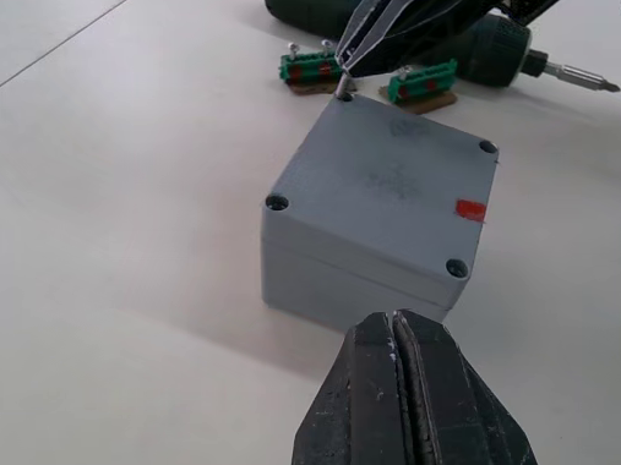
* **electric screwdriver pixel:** (x=493, y=52)
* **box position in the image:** (x=319, y=268)
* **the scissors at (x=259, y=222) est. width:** Can't see any scissors.
